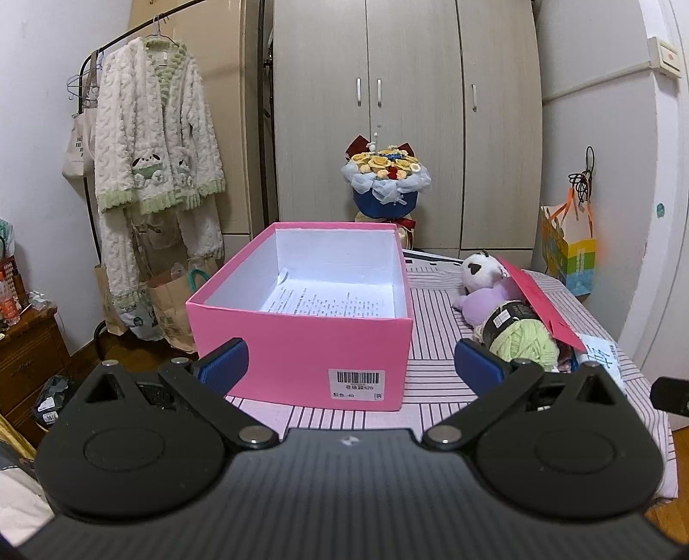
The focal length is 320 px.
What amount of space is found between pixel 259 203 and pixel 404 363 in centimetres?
124.5

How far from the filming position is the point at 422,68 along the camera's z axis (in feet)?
3.20

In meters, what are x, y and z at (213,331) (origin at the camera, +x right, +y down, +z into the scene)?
(-0.122, 0.058, 0.269)

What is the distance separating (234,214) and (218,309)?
1.16 meters

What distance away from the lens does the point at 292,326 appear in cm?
25.7

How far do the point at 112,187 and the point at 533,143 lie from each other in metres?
1.47

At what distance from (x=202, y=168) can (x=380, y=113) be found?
0.69 metres

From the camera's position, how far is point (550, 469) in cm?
4.3

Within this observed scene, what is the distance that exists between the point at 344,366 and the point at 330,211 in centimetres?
96.3

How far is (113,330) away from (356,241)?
1.39 metres

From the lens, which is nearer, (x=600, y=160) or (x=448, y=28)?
(x=600, y=160)

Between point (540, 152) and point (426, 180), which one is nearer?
point (426, 180)

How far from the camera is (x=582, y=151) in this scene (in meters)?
0.80

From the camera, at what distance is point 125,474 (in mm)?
39

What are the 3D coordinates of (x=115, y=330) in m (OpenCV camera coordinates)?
(-1.117, 0.303, 1.225)

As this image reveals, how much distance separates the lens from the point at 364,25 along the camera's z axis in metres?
0.93

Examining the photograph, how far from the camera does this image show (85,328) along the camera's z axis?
1.16m

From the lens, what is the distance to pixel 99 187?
725mm

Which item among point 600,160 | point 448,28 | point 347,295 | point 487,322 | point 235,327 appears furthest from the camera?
point 448,28

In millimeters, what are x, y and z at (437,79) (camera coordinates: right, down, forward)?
(321, -676, 988)

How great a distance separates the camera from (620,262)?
62.3cm

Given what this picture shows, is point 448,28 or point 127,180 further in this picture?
point 448,28

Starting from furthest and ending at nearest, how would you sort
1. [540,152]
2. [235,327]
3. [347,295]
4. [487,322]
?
[540,152]
[347,295]
[487,322]
[235,327]
